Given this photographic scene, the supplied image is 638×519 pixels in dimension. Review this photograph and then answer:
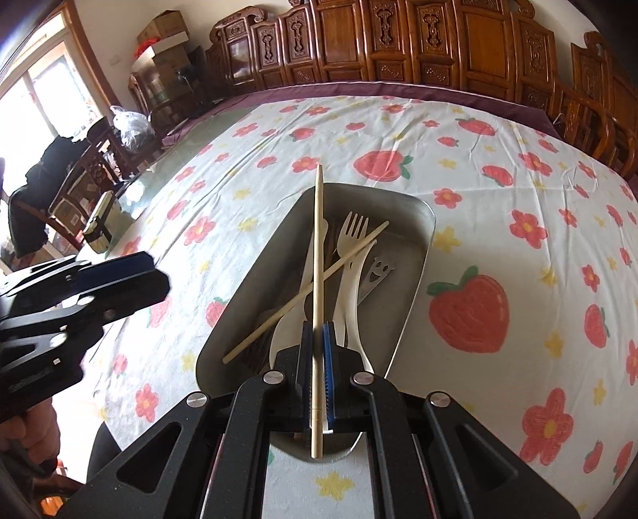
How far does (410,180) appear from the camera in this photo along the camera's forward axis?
27.9 centimetres

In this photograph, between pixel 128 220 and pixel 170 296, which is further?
pixel 128 220

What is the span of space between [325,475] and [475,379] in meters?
0.135

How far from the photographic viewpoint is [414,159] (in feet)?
0.987

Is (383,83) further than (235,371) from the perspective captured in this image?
Yes

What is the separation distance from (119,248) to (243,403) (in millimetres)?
497

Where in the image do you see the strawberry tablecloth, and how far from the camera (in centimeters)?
[499,200], 23.1 centimeters

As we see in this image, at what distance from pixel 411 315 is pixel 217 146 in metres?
0.547

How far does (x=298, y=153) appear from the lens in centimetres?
37.1

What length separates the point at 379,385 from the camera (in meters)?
0.076

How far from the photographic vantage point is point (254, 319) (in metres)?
0.200

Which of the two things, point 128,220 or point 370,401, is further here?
point 128,220

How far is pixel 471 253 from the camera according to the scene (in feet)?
0.675

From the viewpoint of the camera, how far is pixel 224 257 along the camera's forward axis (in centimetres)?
27.7

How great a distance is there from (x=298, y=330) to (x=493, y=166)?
1.121 feet

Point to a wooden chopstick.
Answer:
[318, 256]

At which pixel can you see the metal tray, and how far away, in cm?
(410, 295), 19.9 cm

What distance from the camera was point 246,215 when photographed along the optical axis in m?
0.310

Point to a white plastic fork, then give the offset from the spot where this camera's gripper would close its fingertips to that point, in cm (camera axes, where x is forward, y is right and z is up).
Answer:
(351, 240), offset (9.6, 3.0, 6.3)

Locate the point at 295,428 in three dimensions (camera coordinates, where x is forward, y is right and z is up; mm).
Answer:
(67, -7, -51)

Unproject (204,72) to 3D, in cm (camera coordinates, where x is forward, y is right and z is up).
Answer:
(121.1, -82.0, 142.4)
